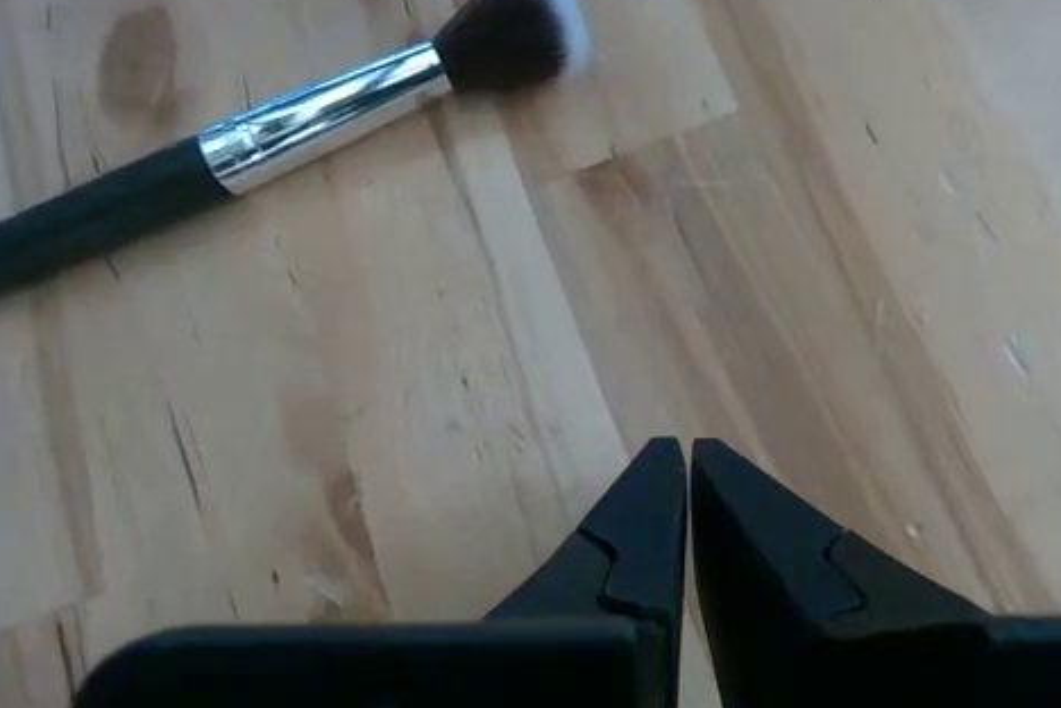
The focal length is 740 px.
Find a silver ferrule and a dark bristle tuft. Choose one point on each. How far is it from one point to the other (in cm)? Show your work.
Silver ferrule: at (291, 130), depth ≈ 13.3 cm
Dark bristle tuft: at (513, 35), depth ≈ 13.4 cm
Gap across the image ≈ 4.4 cm
Depth gap = 13.4 - 13.3 = 0.1 cm
Straight-line distance = √(gap across the image² + depth gap²) = √(4.4² + 0.1²) = 4.4 cm
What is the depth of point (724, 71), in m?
0.14
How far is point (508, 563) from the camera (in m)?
0.12
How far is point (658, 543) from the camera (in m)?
0.07
